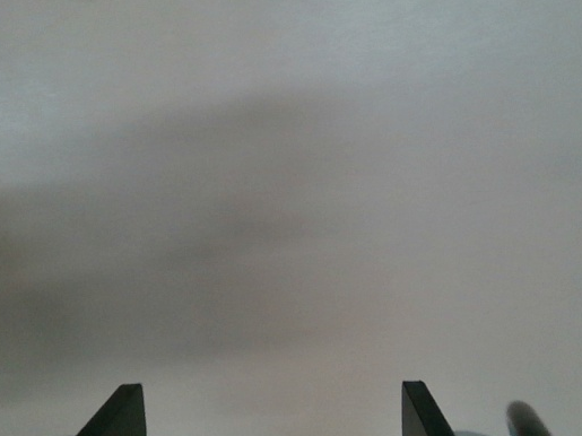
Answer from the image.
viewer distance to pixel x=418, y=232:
448 millimetres
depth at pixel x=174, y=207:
462 millimetres
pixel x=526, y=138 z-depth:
409 millimetres
